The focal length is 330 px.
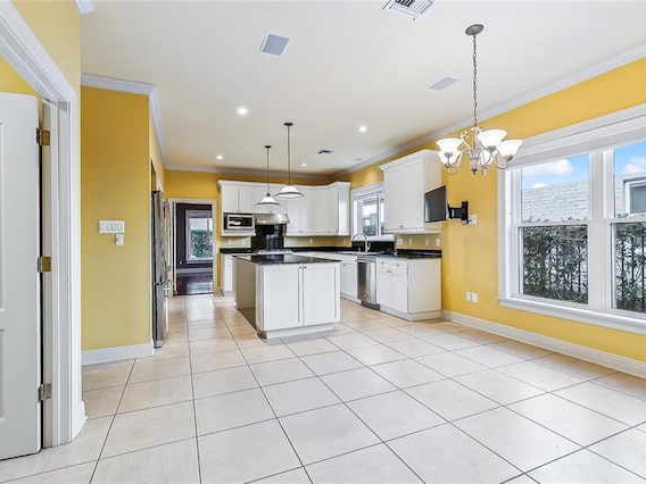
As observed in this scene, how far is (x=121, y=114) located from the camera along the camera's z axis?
329 centimetres

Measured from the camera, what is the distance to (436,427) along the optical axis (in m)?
2.11

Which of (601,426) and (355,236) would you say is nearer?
(601,426)

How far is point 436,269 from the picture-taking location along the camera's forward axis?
4.95m

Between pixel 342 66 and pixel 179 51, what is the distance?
1419 mm

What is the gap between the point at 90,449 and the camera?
1877mm

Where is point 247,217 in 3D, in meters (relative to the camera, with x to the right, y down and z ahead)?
(-1.66, -0.54, 7.24)

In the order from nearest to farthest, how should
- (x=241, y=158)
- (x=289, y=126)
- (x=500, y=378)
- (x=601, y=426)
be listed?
(x=601, y=426) < (x=500, y=378) < (x=289, y=126) < (x=241, y=158)

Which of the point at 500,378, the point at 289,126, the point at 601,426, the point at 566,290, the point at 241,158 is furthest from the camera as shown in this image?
the point at 241,158

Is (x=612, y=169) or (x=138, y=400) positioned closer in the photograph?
(x=138, y=400)

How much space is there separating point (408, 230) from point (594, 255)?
7.59 feet

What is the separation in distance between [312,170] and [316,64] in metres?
4.86

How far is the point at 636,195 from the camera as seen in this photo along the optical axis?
3.00 m

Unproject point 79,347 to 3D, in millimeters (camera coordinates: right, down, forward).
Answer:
(-1564, 673, 2093)

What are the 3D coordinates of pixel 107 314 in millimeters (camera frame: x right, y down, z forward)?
(-2126, 711, 3226)

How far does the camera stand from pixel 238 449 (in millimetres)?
1886

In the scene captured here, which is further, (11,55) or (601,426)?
(601,426)

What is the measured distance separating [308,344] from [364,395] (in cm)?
132

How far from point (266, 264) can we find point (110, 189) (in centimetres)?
177

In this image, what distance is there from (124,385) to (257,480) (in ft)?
5.53

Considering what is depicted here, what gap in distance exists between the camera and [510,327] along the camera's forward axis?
3980 millimetres

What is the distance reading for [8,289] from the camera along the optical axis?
174cm

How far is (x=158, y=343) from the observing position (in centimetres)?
362
